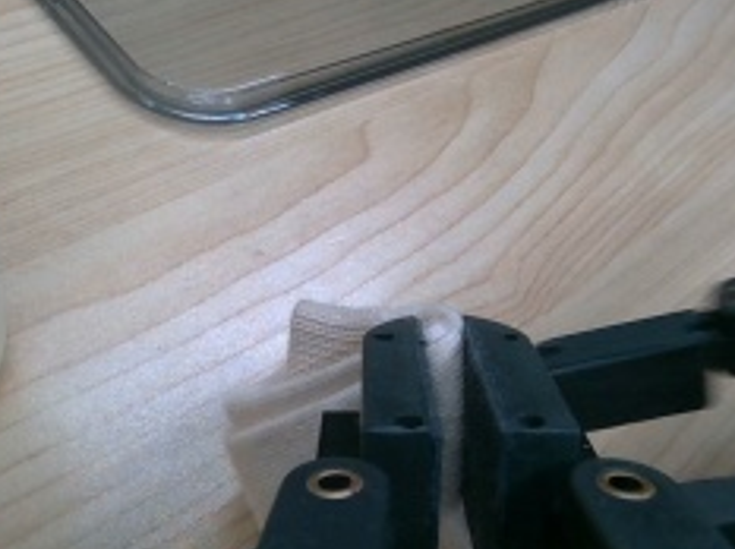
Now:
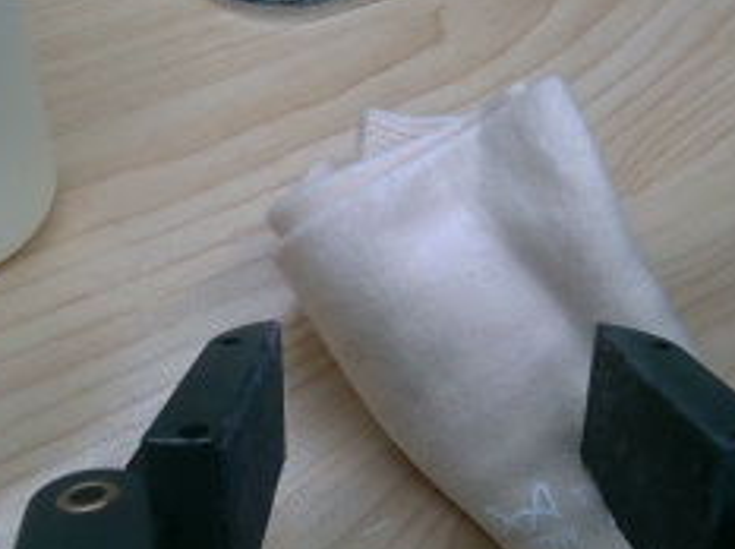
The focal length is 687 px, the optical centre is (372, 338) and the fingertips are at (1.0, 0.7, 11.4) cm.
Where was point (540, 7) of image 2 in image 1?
[456, 121]
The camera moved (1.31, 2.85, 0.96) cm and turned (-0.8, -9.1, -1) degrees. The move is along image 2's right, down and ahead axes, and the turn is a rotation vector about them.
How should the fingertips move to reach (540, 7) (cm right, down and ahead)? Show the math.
Match in image 1: (456, 121)
Lens distortion: small
With the camera's turn undone = (456, 121) rotated by (0.8, 9.1, 1) degrees = (575, 105)
Shift in y = 105 − 7 = 98 px
Pixels from centre = 105 − 338 = -233 px
Depth = (focal length × move down − pixels from centre × move ahead) ÷ shift = (687 × 2.85 − (-233) × 0.96) ÷ 98 = (1957.95 − (-223.68)) ÷ 98 = 2181.63 ÷ 98 = 22.3 cm
Right of the camera = (x − centre x) × depth ÷ focal length = (540 − 372) × 22.3 ÷ 687 = 5.5 cm
Down from the camera = (y − centre y) × depth ÷ focal length = (7 − 338) × 22.3 ÷ 687 = -10.7 cm
From the fingertips = (right, down, depth) − fingertips = (5.5, -10.7, 22.3) − (1.0, 0.7, 11.4) = (4.5, -11.4, 10.9) cm
Between the fingers? no
